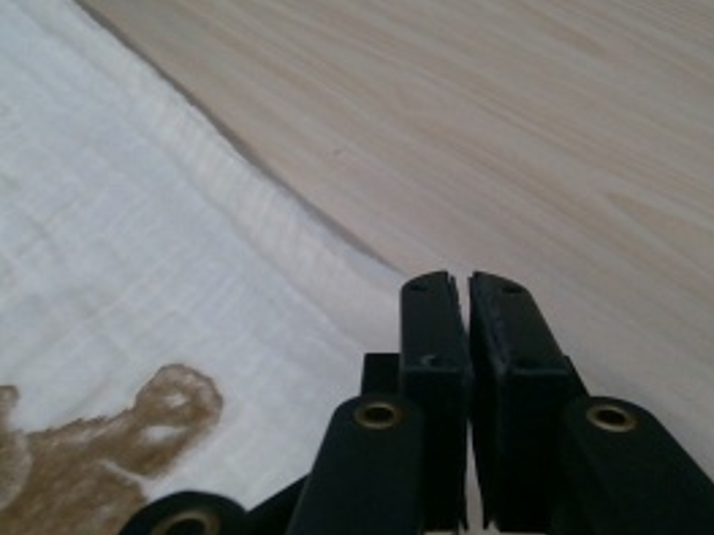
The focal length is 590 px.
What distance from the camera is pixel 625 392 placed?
144 mm

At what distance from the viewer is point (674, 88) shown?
19.4 centimetres

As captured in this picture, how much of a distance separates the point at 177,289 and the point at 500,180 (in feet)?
0.34

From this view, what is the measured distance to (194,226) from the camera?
0.19m

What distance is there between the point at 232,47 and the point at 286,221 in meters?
0.09

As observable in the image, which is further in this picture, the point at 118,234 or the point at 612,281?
the point at 118,234

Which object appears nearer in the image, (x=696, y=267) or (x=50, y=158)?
(x=696, y=267)

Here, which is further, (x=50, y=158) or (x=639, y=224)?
(x=50, y=158)

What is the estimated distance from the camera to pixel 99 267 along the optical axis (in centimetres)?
18.4

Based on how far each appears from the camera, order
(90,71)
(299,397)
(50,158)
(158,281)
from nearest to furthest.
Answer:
(299,397), (158,281), (50,158), (90,71)

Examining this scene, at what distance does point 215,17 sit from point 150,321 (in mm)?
133

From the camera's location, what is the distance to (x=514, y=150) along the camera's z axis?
0.19 m

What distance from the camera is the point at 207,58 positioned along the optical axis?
0.23 m

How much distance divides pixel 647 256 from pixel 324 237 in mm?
94

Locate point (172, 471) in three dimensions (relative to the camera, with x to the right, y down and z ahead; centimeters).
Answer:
(-4.6, 5.1, 14.9)

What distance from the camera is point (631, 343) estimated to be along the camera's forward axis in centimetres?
15.0

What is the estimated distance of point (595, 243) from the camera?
167 mm

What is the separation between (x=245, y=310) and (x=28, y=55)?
0.502 ft

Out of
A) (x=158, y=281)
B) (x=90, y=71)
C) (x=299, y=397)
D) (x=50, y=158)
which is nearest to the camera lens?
(x=299, y=397)

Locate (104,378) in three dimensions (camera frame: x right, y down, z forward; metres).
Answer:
(-0.068, 0.030, 0.165)

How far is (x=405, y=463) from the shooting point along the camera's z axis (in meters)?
0.06

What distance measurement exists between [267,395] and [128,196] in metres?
0.09

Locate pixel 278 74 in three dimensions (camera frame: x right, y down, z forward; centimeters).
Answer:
(-2.8, -7.0, 21.9)
